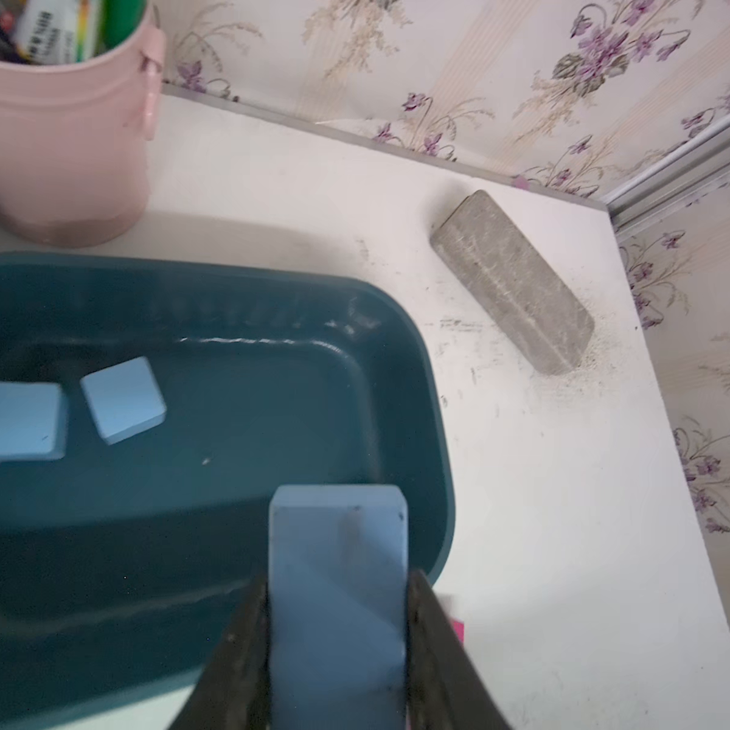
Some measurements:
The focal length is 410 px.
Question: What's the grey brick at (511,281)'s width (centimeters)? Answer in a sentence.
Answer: The breadth of the grey brick at (511,281) is about 6.9 centimeters.

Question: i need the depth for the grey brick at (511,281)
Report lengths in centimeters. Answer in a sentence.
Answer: Measured from the camera, the grey brick at (511,281) is 34.2 centimeters away.

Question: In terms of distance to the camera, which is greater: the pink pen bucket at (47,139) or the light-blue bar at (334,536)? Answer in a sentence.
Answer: Of the pink pen bucket at (47,139) and the light-blue bar at (334,536), the more distant from the viewpoint is the pink pen bucket.

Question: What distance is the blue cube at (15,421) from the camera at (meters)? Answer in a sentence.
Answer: From where the picture was taken, the blue cube at (15,421) is about 0.181 meters away.

